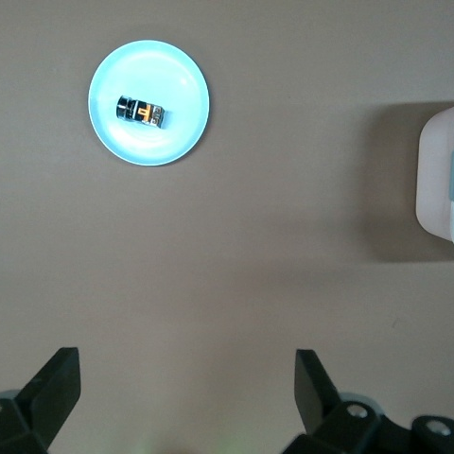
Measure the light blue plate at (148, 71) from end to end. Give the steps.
Physical size ≈ 18.5 cm
Edge pixels: (148, 41), (148, 165)
Size in pixels = 165 - 41 = 124 px
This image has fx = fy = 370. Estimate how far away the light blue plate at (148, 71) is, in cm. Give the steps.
Distance = focal length * physical size / size in pixels = 370 * 18.5 / 124 = 55.2 cm
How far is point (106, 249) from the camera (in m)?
0.61
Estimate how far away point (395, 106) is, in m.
0.57
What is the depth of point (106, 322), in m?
0.63
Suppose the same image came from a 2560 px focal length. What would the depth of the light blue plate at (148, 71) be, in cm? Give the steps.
Distance = focal length * physical size / size in pixels = 2560 * 18.5 / 124 = 381.9 cm
